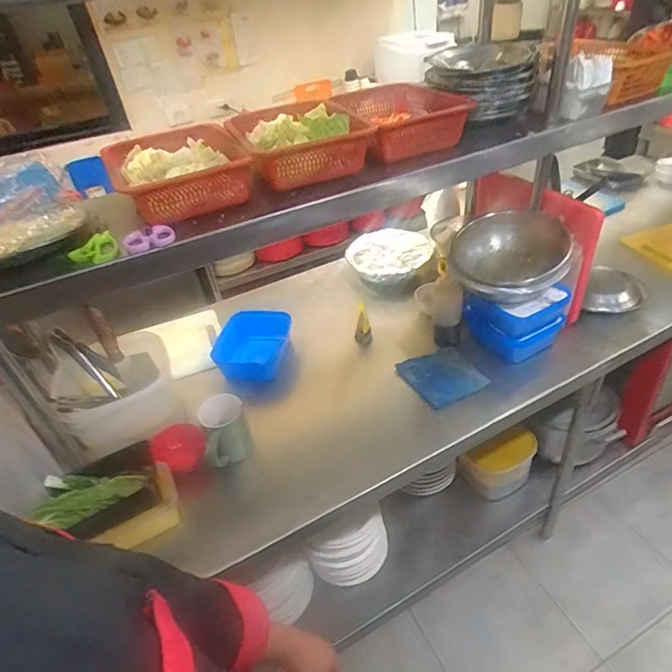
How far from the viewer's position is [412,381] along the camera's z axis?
1062 mm

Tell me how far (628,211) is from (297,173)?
5.074ft

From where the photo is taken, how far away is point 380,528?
1.203 m

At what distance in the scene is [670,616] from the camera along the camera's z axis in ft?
4.449

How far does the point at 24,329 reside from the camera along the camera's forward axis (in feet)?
2.869

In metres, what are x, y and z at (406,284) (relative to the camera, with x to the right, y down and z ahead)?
(0.199, -0.143, 1.313)

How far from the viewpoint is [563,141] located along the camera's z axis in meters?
0.972

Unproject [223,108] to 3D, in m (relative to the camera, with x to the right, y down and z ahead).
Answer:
(-0.509, -1.031, 2.147)

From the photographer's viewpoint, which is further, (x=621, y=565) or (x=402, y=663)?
(x=621, y=565)

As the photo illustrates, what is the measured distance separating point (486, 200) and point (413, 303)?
34.2 centimetres

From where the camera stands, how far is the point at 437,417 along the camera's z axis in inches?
38.26

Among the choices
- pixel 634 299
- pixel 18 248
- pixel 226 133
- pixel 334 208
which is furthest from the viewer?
pixel 634 299

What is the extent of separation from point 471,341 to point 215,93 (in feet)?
5.443

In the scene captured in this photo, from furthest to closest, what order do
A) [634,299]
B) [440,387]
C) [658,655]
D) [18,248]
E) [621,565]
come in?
[621,565]
[658,655]
[634,299]
[440,387]
[18,248]

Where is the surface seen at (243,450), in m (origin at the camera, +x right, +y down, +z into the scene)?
(-0.183, 0.228, 0.933)

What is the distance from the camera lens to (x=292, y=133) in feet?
2.922

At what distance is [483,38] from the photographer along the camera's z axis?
1.042 meters

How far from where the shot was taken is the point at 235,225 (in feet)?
2.457

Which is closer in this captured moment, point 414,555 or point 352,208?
point 352,208

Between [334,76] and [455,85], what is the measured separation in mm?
1673

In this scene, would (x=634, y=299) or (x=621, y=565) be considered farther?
(x=621, y=565)

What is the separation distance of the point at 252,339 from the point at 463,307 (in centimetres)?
51.5

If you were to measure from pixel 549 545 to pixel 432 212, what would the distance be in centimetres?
115.7
